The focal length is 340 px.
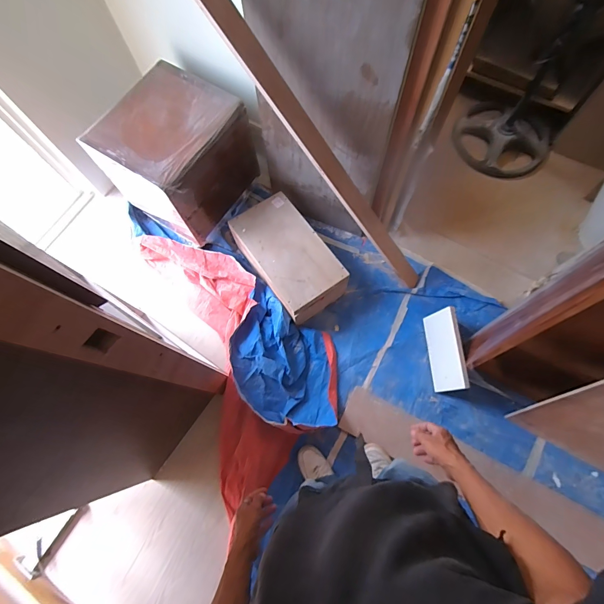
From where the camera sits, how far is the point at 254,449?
1.27 meters

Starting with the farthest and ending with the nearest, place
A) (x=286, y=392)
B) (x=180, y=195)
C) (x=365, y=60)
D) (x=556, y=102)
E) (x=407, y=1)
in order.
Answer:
(x=556, y=102), (x=286, y=392), (x=180, y=195), (x=365, y=60), (x=407, y=1)

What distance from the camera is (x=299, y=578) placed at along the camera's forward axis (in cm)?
27.8

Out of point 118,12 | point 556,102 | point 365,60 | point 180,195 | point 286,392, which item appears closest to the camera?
point 365,60

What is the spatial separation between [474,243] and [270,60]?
1352 millimetres

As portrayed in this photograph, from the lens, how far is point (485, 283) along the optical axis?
5.100 feet

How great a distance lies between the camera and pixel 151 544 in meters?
1.28

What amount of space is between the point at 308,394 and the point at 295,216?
743 mm

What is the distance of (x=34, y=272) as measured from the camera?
1.449ft

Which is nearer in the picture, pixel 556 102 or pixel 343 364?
pixel 343 364

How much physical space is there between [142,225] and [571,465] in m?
2.10

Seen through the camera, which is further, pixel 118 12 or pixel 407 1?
pixel 118 12

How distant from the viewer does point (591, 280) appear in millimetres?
759

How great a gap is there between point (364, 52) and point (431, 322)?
997 mm

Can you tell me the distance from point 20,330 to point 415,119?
1119 millimetres

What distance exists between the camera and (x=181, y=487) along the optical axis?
133.9 cm

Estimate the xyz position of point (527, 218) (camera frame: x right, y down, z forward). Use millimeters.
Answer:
(1162, -428, 1758)

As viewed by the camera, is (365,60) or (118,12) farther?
(118,12)

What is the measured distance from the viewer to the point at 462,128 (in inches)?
72.41

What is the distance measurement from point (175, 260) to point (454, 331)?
124.6 centimetres

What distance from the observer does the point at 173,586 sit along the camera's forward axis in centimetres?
123.4

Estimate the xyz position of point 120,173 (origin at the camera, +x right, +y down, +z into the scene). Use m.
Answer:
(-0.843, -0.597, 1.583)

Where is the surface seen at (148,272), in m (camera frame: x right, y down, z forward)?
(-0.727, -0.141, 1.617)
